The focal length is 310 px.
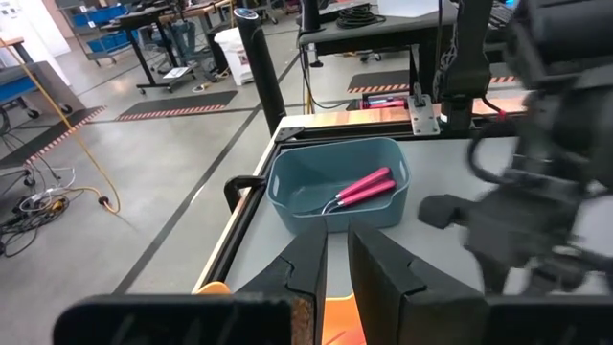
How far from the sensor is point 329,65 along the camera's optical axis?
3.648 metres

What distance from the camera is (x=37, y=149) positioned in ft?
10.275

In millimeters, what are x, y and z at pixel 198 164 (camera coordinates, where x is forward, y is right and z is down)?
(2368, -845, -84)

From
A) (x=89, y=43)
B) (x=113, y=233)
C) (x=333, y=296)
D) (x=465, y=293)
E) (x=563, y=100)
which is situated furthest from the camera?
(x=89, y=43)

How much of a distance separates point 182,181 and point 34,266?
3.135ft

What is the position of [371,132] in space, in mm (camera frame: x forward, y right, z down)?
(683, 136, -94)

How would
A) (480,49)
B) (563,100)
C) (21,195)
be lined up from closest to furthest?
(563,100) → (480,49) → (21,195)

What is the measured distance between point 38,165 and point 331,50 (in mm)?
3252

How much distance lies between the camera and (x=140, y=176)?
7.842 feet

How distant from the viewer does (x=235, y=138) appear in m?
2.598

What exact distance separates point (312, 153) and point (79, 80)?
5575 mm

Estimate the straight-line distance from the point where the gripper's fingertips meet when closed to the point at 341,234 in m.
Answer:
0.357

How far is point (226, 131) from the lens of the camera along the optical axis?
2731 millimetres

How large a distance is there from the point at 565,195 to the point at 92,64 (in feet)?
21.098

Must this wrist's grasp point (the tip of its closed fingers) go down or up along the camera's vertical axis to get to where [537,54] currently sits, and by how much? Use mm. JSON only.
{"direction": "up", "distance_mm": 107}

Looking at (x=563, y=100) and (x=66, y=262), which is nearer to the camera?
(x=563, y=100)

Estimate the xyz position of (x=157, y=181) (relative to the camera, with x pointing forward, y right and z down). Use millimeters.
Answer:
(2289, -1125, 47)

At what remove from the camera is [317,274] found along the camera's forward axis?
65 mm

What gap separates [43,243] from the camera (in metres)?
1.950

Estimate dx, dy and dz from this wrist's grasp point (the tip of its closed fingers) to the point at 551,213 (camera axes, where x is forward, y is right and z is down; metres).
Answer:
(0.092, 0.149, 0.006)

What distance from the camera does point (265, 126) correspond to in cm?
266.6

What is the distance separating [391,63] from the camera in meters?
3.361

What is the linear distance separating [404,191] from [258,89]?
5.330 ft

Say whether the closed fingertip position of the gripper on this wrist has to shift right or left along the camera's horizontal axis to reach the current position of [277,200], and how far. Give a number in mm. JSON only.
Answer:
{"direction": "left", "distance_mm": 59}

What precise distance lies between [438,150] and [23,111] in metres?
5.024

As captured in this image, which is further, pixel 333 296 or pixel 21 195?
pixel 21 195

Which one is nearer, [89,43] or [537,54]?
[537,54]
